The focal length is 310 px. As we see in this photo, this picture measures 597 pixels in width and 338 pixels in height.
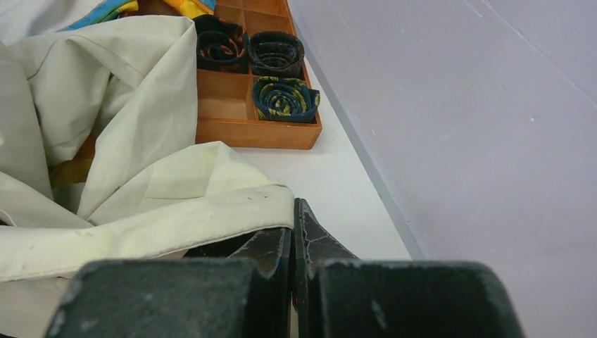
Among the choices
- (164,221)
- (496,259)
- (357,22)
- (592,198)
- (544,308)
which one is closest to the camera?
(164,221)

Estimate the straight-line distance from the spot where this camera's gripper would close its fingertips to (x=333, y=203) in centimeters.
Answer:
26.0

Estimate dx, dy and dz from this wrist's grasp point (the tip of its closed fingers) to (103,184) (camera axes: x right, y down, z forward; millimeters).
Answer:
(-145, -6, 79)

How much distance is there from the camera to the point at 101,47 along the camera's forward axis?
26.2 cm

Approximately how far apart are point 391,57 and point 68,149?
392 millimetres

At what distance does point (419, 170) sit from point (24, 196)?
1.309 ft

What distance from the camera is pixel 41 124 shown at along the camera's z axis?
252mm

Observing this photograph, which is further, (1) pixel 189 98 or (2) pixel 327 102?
(2) pixel 327 102

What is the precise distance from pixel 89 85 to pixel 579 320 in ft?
1.569

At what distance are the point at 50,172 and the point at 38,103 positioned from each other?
6.1 cm

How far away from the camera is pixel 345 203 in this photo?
408 millimetres

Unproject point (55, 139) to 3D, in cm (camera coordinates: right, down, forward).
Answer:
(-20.6, -2.6, 25.8)

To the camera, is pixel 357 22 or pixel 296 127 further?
pixel 357 22

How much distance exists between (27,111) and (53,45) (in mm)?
62

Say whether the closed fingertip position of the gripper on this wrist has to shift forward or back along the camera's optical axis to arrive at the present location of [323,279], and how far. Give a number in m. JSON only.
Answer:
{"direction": "back", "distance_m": 0.116}

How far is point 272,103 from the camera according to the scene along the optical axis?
1.367 feet

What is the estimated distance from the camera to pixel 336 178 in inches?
16.86

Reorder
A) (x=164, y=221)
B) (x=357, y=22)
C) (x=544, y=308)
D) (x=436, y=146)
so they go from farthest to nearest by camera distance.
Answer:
(x=357, y=22)
(x=436, y=146)
(x=544, y=308)
(x=164, y=221)

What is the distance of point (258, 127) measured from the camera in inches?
15.07

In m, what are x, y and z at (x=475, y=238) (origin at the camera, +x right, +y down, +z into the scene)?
(0.204, 0.078, 0.346)

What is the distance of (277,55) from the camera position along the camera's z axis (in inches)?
17.55

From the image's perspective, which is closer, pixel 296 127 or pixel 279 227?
pixel 279 227

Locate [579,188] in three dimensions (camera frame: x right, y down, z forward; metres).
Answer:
(0.238, 0.015, 0.255)

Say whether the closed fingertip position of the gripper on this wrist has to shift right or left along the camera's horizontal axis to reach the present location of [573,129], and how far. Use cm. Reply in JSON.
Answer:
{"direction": "right", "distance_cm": 23.3}

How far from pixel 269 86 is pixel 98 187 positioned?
0.260m

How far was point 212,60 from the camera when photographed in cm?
39.5

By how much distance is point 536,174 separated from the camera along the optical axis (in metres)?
0.281
